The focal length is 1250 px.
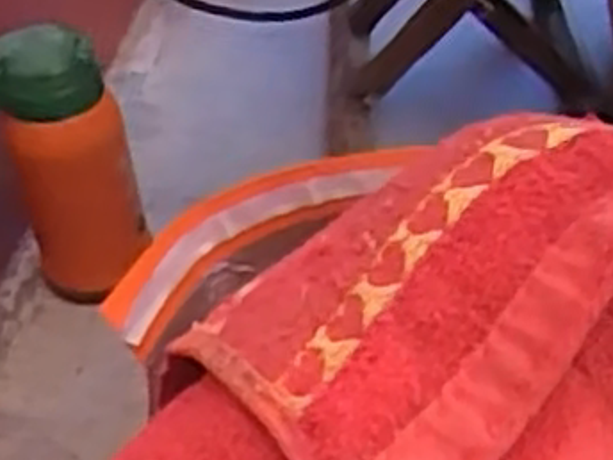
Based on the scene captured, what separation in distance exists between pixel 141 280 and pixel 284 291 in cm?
20.7

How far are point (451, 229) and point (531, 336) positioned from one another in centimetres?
3.7

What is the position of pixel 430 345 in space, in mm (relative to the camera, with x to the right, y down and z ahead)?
(29, 27, 296)

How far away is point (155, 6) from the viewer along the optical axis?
1.184 m

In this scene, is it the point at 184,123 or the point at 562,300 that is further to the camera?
the point at 184,123

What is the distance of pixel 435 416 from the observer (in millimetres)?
288

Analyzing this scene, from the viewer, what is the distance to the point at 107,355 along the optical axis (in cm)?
89.2

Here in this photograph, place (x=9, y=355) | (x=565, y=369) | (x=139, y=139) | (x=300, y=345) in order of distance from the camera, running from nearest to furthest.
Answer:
(x=565, y=369) → (x=300, y=345) → (x=9, y=355) → (x=139, y=139)

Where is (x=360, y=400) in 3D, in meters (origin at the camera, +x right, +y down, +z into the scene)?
(0.013, 0.040, 0.295)

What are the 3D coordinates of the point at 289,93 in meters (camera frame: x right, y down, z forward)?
(-0.014, -0.115, 1.059)

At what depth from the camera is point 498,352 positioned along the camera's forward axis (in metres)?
0.289

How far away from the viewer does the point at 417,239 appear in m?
0.311

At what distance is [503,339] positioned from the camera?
0.289 metres

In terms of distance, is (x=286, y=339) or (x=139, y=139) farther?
(x=139, y=139)

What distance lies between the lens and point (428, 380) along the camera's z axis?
291mm

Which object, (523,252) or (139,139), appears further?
(139,139)

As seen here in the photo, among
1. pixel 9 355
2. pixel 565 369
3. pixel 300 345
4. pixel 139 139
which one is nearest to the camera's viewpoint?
pixel 565 369

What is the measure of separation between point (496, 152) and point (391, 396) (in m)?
0.071

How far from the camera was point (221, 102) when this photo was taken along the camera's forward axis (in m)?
1.090

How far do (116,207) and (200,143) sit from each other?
7.74 inches

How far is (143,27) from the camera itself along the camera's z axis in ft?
3.875

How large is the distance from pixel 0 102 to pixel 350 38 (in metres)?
0.364

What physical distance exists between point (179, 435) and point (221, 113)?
77.0 cm
